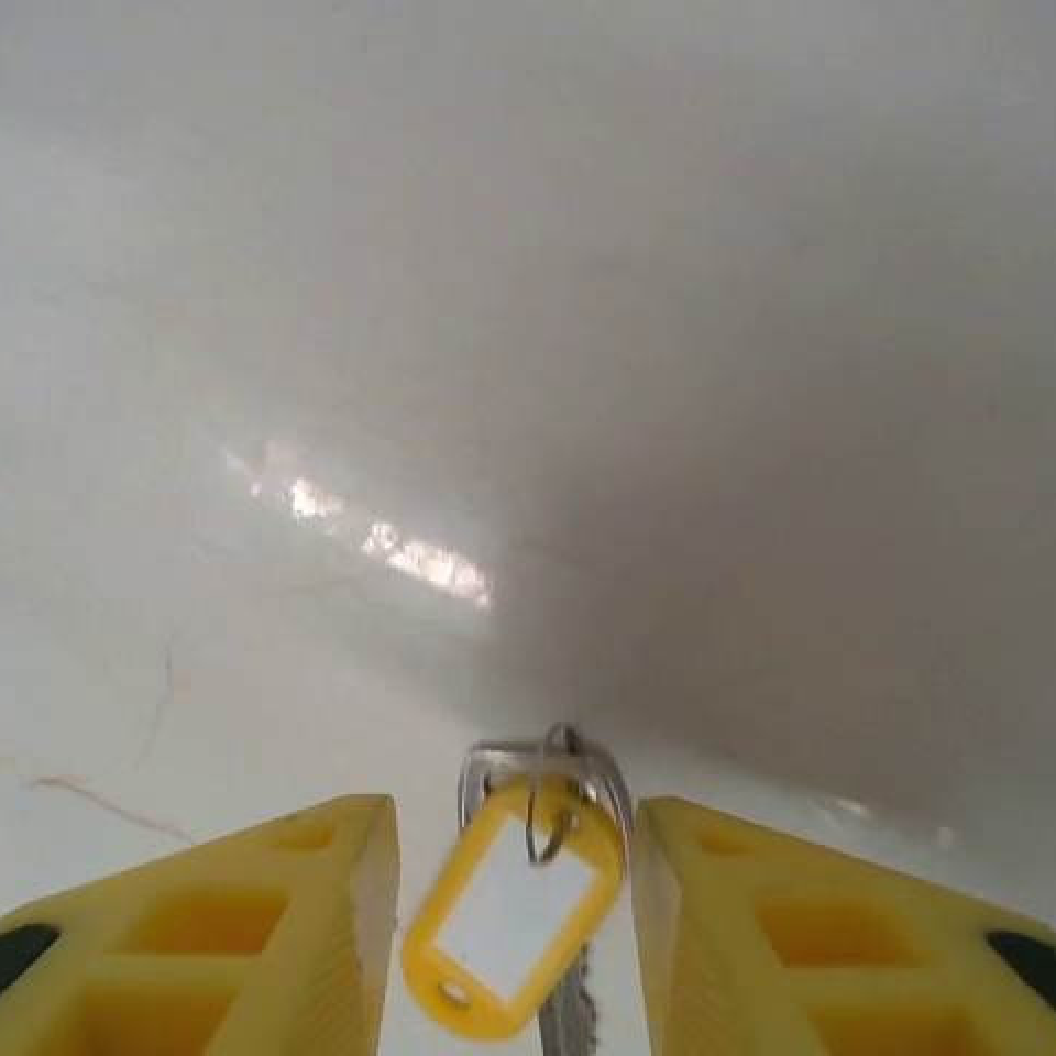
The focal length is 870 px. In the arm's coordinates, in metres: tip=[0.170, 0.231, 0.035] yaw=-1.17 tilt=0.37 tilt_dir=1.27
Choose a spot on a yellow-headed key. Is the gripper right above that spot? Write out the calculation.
Yellow-headed key: at (500, 925)
Going straight down, the gripper lands at: (566, 737)
Offset right in the picture: about -0.009 m
Offset up in the picture: about -0.028 m
Picture right, in the arm's axes = (cos(yaw), sin(yaw)) = (cos(-1.17), sin(-1.17)) = (0.390, -0.921)
Picture up, in the arm's axes = (-sin(yaw), cos(yaw)) = (0.921, 0.390)
Move = offset right * picture right + offset up * picture up = -0.009 * (0.390, -0.921) + (-0.028) * (0.921, 0.390) = (-0.029, -0.003) m
New position = tip + move = (0.170, 0.231) + (-0.029, -0.003) = (0.141, 0.228) m
Distance to move = sqrt((-0.029)^2 + (-0.003)^2) = 0.029 m
Lined up (within 0.02 m)? 0.029 >= 0.02, so no
